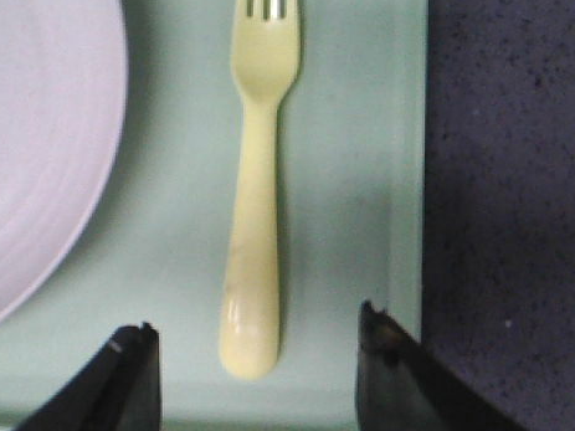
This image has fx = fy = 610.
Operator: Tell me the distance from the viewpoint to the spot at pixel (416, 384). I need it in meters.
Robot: 0.089
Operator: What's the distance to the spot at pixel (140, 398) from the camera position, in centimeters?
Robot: 10.3
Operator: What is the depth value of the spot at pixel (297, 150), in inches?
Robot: 9.3
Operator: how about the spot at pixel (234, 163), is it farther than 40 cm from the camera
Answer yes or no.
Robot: No.
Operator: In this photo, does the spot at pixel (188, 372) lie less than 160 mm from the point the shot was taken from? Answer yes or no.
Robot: No.
